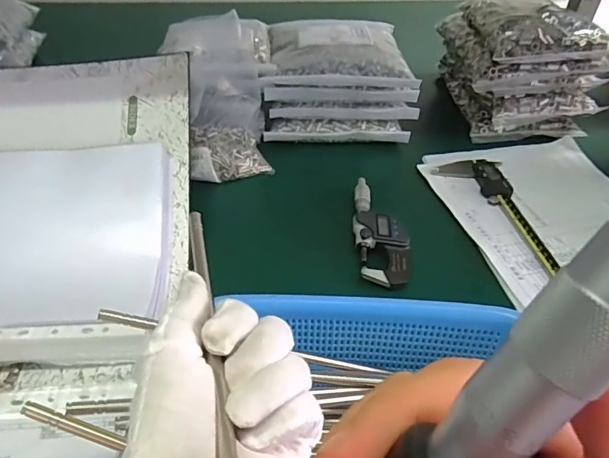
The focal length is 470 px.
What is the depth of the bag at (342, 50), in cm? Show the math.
Opposite edges: (266, 79), (420, 83)
Real size ≈ 20.1 cm
Size in pixels = sqrt((420 - 266)^2 + (83 - 79)^2) = 154 px
Distance = focal length * real size / size in pixels = 470 * 20.1 / 154 = 61.3 cm
